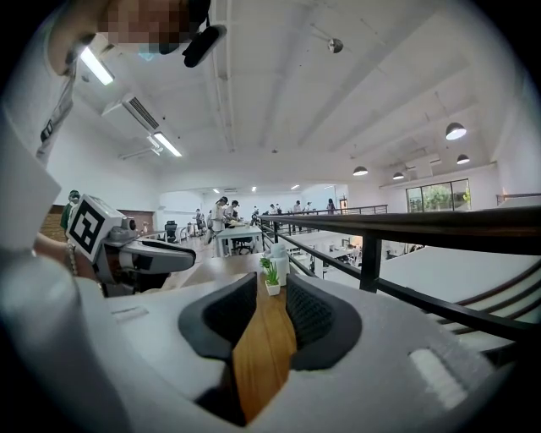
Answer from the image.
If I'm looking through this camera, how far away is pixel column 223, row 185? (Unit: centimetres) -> About 418.6 cm
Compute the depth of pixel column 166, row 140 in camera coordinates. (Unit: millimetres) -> About 2274 mm
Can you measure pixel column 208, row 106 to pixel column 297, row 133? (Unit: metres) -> About 2.504 m
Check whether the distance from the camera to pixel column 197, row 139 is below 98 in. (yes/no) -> No
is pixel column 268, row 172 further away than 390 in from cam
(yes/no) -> No
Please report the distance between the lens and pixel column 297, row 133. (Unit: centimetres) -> About 342.6 cm
